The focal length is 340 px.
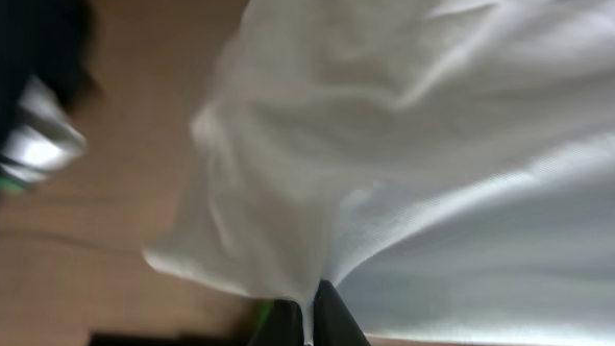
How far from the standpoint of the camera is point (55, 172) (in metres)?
0.288

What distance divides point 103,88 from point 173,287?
0.694ft

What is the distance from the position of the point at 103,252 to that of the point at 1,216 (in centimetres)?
9.4

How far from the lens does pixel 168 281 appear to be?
1.154 ft

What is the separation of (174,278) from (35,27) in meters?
0.252

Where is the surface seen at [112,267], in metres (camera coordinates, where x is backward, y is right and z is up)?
(-0.343, -0.200, -0.097)

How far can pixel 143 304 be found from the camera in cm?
37.0

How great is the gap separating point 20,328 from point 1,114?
360 millimetres

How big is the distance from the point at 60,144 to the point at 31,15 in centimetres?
7.7

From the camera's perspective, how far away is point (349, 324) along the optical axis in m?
0.067

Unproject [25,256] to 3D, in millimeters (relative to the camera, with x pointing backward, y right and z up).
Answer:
(-339, -286, -85)

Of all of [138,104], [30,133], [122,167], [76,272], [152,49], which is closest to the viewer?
[30,133]

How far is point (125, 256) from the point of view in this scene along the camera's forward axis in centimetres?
33.5

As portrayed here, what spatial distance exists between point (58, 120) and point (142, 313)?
25.2 centimetres

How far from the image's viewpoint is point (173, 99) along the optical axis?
0.255 metres

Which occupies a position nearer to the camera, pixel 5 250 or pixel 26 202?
pixel 26 202

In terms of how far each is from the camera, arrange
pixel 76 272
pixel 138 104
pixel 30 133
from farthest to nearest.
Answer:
pixel 76 272 > pixel 138 104 > pixel 30 133

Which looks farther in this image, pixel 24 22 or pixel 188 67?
pixel 188 67

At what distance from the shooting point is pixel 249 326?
15.15 inches

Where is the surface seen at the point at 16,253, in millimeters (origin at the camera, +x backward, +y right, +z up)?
(-337, -293, -81)

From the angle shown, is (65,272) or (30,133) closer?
(30,133)

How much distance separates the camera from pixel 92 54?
23.9 cm

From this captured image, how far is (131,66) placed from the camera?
0.243 m
